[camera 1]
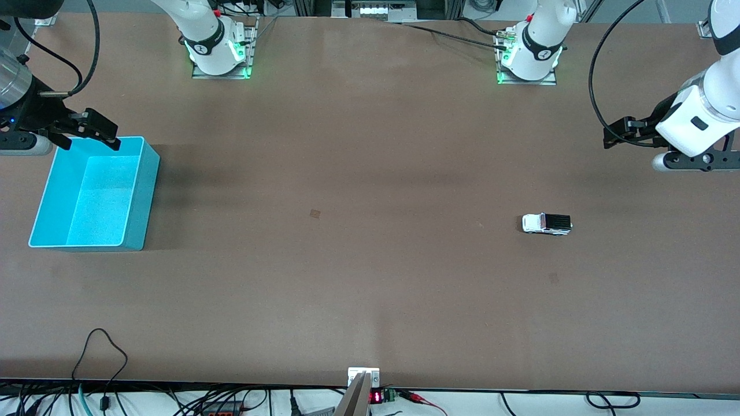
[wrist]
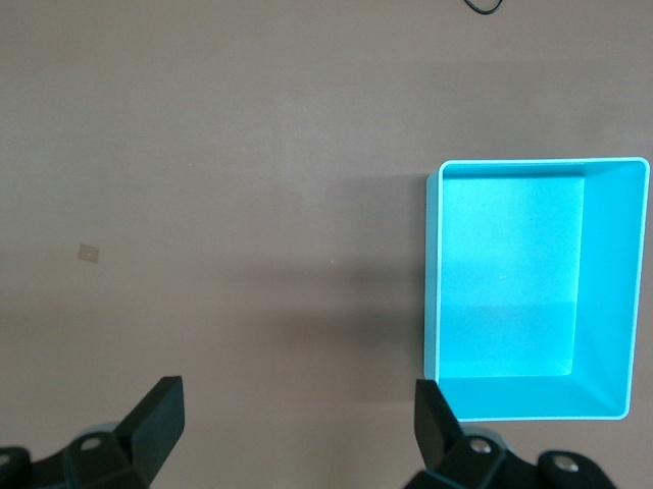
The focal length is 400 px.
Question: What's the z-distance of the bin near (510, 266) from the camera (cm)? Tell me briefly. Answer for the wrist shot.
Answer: The bin near (510, 266) sits about 56.6 centimetres away.

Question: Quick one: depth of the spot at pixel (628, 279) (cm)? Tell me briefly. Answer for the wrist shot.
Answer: That's 47.6 centimetres.

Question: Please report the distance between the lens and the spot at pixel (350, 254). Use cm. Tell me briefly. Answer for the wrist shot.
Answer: Roughly 57.0 centimetres from the viewpoint.

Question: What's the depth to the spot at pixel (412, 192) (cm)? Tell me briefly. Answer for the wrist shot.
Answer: Depth: 55.9 centimetres.

